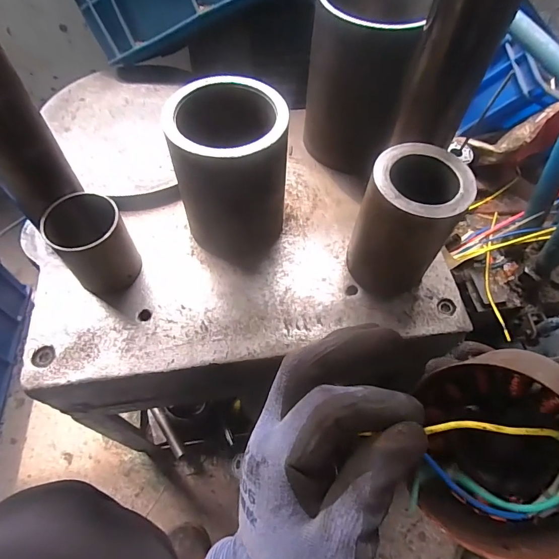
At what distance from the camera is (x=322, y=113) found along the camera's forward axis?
0.48 meters

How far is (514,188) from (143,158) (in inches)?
22.79

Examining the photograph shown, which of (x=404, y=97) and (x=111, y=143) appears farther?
(x=111, y=143)

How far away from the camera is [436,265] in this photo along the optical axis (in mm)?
449

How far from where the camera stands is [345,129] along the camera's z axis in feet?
1.55

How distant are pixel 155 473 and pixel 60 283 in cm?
45.7

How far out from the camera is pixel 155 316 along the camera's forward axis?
0.41m

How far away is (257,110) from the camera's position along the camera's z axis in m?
0.39

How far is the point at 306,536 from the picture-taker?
0.594 feet

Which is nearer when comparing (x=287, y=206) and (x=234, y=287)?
(x=234, y=287)

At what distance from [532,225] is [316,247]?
0.995ft

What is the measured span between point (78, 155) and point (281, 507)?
47.8 cm

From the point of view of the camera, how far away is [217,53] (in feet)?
2.10

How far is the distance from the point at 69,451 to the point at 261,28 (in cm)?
82.4

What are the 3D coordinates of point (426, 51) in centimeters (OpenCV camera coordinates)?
(12.6, -19.6, 33.4)

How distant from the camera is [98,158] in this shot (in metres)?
0.49

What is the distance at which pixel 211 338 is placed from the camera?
1.311 ft

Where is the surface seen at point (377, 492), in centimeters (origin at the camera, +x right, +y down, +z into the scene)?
(4.6, 9.9, 18.1)

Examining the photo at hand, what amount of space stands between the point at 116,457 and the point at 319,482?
2.217ft

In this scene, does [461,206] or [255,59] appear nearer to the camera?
[461,206]

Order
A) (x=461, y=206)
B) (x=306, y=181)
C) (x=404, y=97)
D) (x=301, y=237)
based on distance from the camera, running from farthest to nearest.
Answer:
1. (x=306, y=181)
2. (x=301, y=237)
3. (x=404, y=97)
4. (x=461, y=206)

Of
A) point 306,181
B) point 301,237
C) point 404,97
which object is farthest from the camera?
point 306,181

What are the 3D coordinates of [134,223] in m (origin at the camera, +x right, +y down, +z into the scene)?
(-0.174, -0.067, 0.466)
